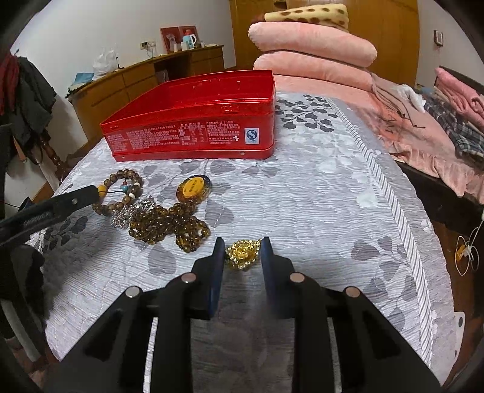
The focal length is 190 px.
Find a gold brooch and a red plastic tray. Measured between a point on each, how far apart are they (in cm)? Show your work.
Gold brooch: pixel (242, 254), depth ≈ 11.9 cm
Red plastic tray: pixel (220, 115), depth ≈ 17.4 cm
Gap across the image ≈ 12.3 cm
Depth gap = 17.4 - 11.9 = 5.5 cm
Total distance = √(gap across the image² + depth gap²) = √(12.3² + 5.5²) = 13.5 cm
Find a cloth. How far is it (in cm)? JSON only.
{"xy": [283, 62], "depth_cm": 71.9}
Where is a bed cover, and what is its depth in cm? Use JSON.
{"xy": [335, 206], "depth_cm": 15.2}
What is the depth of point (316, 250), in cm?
12.6
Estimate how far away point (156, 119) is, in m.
0.183
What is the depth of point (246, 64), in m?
3.162
